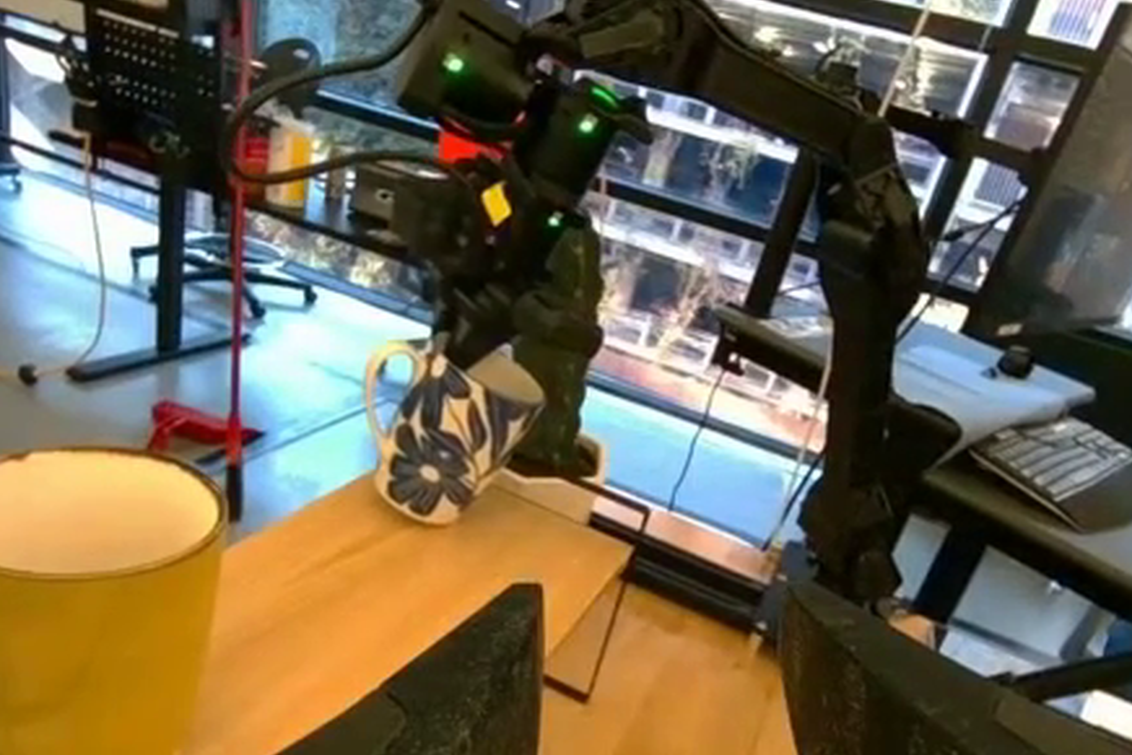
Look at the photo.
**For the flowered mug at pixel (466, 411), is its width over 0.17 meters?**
No.

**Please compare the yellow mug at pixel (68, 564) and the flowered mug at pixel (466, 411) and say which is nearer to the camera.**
The yellow mug.

